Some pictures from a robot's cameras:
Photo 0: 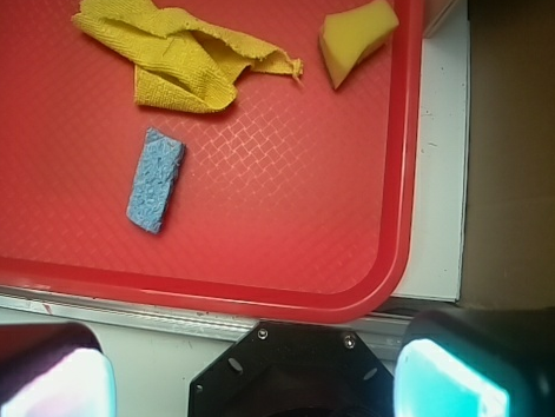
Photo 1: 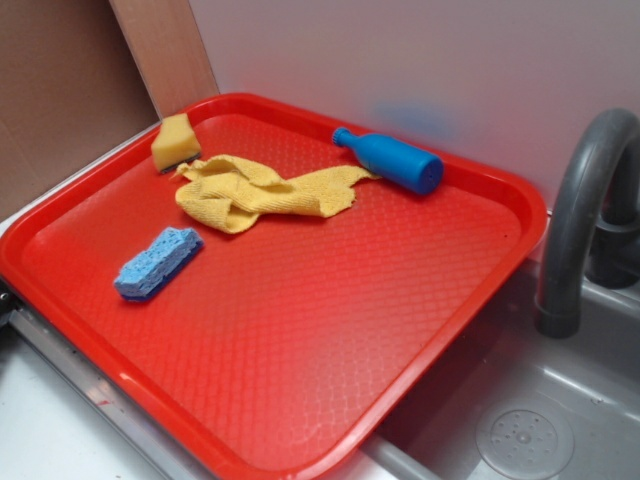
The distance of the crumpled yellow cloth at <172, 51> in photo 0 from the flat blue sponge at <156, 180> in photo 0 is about 4 in.
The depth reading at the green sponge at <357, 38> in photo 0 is 11 in.
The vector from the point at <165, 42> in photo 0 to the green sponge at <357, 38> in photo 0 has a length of 5 in.
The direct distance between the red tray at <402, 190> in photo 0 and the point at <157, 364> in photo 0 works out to 9 in.
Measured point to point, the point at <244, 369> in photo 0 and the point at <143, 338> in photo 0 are 3 in apart.
